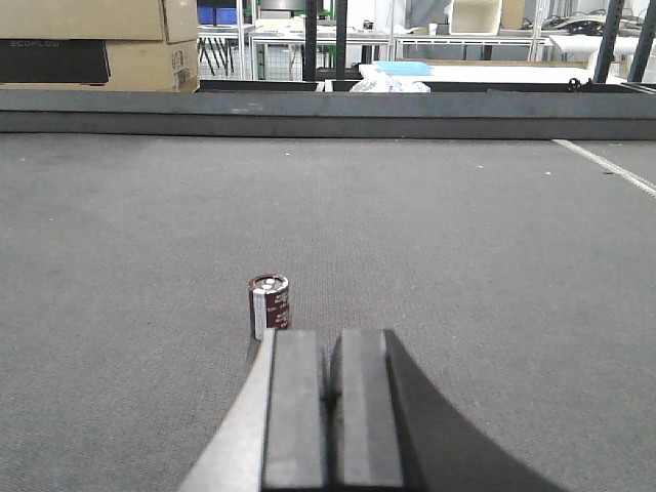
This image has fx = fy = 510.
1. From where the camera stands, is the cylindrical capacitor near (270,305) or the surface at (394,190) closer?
Of the cylindrical capacitor near (270,305) and the surface at (394,190), the one in front from the camera's view is the cylindrical capacitor near (270,305).
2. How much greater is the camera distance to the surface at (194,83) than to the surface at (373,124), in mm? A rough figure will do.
Along the viewing axis, the surface at (194,83) lies beyond the surface at (373,124) by 161 millimeters.
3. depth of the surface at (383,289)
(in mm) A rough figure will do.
The scene depth at the surface at (383,289) is 446 millimeters.
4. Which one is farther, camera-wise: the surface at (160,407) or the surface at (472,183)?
Between the surface at (472,183) and the surface at (160,407), the one that lies farther from the camera is the surface at (472,183).
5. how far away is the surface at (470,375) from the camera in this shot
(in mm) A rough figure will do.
The camera sees the surface at (470,375) at a depth of 343 millimeters.
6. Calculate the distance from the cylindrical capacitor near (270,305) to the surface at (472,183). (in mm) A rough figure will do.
The Euclidean distance from the cylindrical capacitor near (270,305) to the surface at (472,183) measures 430 millimeters.
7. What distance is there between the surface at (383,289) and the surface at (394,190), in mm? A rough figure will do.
The actual distance between the surface at (383,289) and the surface at (394,190) is close to 262 millimeters.
